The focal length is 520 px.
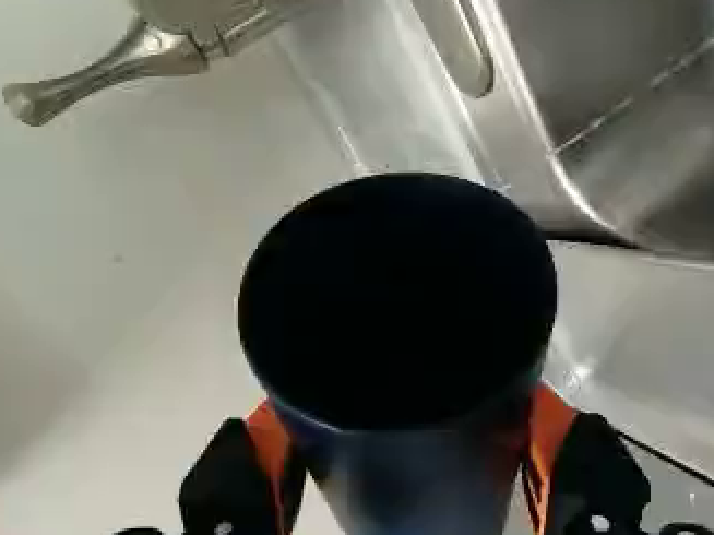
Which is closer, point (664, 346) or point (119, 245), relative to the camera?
point (664, 346)

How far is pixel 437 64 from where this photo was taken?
17.58 inches

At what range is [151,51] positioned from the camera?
0.327 metres

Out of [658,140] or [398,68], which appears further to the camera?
[398,68]

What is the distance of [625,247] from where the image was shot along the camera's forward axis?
0.352 meters

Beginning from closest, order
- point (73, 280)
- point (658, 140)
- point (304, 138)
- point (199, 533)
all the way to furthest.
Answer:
point (199, 533) < point (658, 140) < point (73, 280) < point (304, 138)

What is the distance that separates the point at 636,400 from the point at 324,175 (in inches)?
14.50

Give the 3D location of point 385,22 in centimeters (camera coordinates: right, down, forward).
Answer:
(2.5, -20.5, 45.5)

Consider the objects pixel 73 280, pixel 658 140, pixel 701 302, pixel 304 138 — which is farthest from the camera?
pixel 304 138

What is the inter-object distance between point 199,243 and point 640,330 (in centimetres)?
37.8

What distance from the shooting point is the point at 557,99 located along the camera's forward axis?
0.378 meters

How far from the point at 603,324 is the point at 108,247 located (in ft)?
1.398

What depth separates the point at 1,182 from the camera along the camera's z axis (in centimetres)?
40.9

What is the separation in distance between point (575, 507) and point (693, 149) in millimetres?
358

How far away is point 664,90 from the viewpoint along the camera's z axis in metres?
0.392

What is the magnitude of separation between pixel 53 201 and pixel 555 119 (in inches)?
15.01

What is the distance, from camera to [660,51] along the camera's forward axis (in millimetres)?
388

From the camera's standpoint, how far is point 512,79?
0.377 metres

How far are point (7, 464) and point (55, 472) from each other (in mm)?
35

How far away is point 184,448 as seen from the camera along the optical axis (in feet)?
1.586

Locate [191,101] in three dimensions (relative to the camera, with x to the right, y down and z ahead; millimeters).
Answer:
(-132, -132, 445)

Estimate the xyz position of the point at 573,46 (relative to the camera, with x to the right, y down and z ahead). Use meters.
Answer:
(0.155, -0.158, 0.372)

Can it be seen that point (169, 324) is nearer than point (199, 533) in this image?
No
